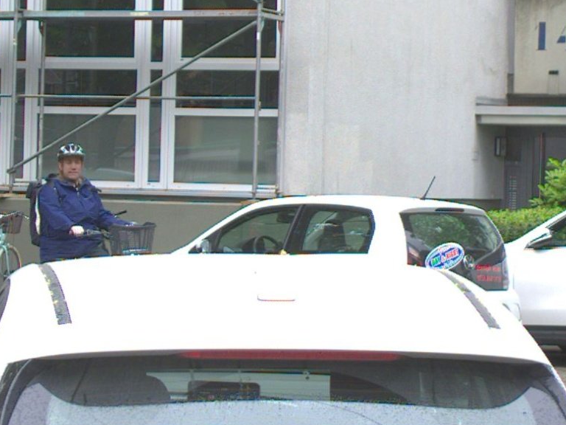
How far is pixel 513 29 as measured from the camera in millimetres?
35642

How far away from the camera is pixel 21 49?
33.8 m

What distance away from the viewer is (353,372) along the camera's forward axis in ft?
17.1

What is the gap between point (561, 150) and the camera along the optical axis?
36.1m

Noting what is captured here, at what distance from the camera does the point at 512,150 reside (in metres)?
35.8

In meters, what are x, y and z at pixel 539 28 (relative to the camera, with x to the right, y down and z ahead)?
(3.67, -2.62, 36.33)

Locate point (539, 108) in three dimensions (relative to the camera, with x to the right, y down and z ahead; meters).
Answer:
(3.52, -1.41, 34.81)

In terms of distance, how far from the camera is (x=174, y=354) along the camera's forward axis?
5.22 meters

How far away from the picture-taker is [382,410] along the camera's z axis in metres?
5.24

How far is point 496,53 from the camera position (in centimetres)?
3497

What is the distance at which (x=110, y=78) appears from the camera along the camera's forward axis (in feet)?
119
